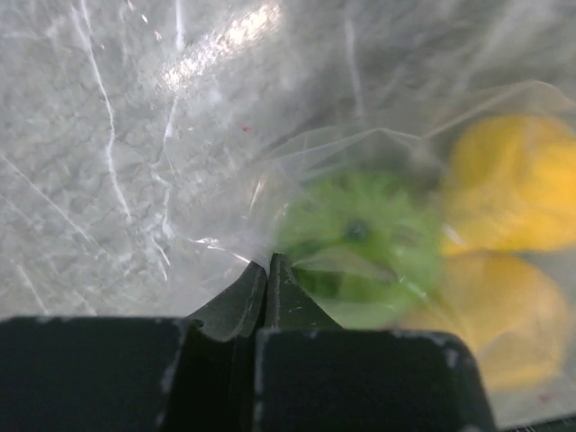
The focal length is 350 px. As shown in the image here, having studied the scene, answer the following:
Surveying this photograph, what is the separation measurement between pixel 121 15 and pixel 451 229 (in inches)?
6.89

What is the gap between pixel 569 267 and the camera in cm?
21.0

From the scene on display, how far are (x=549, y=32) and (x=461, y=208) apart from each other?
0.09 meters

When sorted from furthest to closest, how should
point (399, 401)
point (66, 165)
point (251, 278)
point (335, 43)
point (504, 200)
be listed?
point (66, 165), point (335, 43), point (504, 200), point (251, 278), point (399, 401)

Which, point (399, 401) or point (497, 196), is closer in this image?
point (399, 401)

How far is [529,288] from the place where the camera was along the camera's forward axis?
0.17m

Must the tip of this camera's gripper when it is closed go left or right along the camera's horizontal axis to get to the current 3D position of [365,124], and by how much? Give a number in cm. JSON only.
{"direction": "right", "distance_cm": 4.6}

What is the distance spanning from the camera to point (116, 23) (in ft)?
0.53

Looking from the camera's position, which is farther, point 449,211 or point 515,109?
point 515,109

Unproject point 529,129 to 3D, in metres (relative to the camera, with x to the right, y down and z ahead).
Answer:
(0.093, -0.034, 0.133)

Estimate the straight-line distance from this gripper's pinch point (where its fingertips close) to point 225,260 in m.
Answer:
0.08

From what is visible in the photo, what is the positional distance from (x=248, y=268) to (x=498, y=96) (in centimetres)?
14.4

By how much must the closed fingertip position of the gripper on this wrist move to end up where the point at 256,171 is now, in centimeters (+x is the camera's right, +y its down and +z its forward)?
(-1.0, -4.3, 4.3)

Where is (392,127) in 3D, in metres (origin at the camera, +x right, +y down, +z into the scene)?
(0.053, -0.046, 0.176)

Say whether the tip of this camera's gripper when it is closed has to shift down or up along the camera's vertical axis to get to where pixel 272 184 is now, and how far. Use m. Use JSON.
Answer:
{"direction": "up", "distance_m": 0.036}

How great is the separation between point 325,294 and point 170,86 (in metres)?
0.12

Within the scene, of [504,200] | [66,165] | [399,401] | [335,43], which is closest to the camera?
[399,401]

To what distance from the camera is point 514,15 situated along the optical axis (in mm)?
150

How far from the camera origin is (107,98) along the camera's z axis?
0.581 ft

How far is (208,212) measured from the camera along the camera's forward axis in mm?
207

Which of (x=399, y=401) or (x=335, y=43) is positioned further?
(x=335, y=43)

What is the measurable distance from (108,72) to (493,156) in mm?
178

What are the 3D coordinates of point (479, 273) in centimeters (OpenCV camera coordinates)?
(9.0, 2.6, 16.4)

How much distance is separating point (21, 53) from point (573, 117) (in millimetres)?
269

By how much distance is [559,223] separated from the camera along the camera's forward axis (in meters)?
0.14

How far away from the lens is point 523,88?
16.4cm

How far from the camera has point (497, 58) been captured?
159 mm
